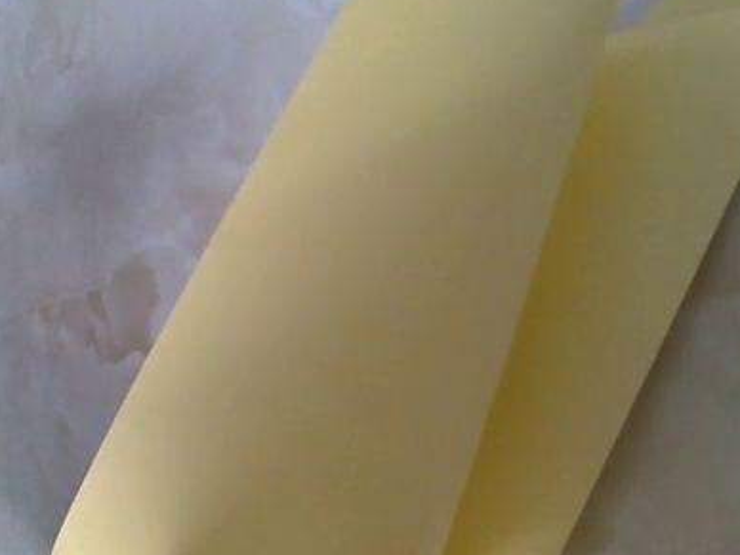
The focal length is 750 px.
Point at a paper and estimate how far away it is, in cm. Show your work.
Position in the image: (279, 479)
Edge pixels: (208, 250), (606, 452)
Size in the image = √((606 − 208)² + (452 − 250)²) = 446 px
Real size ≈ 5.8 cm
Distance from the camera = focal length × real size / size in the image = 750 × 5.8 / 446 = 9.8 cm
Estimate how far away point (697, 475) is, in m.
0.09
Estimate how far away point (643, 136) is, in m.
0.09
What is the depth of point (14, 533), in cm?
27.7
